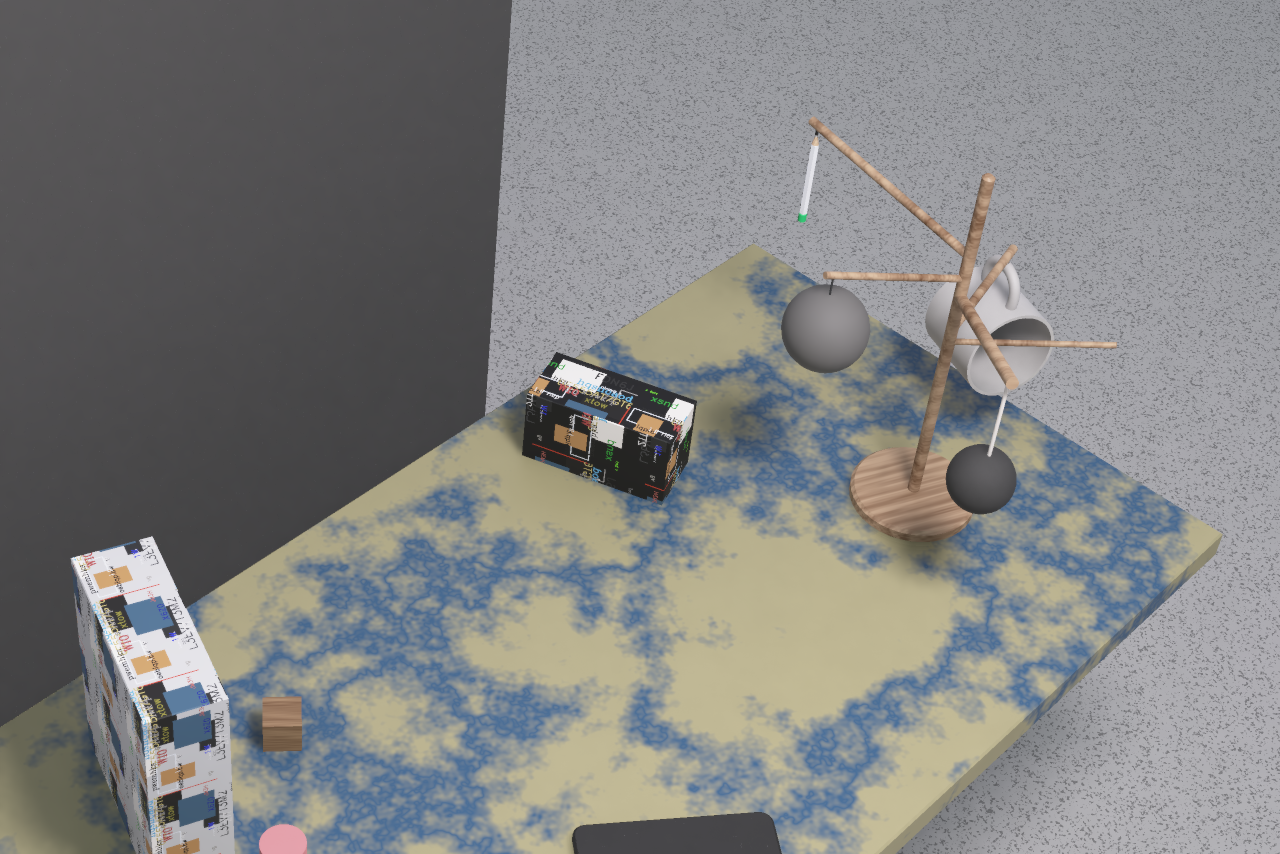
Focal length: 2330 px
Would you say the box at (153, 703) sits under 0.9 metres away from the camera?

no

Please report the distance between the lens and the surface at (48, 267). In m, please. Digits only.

2.13

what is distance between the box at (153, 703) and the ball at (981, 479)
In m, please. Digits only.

0.68

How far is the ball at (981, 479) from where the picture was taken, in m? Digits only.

1.86

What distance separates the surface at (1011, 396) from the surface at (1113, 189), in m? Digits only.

0.54

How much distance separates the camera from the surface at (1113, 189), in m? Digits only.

3.53

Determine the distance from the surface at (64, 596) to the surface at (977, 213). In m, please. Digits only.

1.07

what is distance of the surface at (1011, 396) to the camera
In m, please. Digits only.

3.16

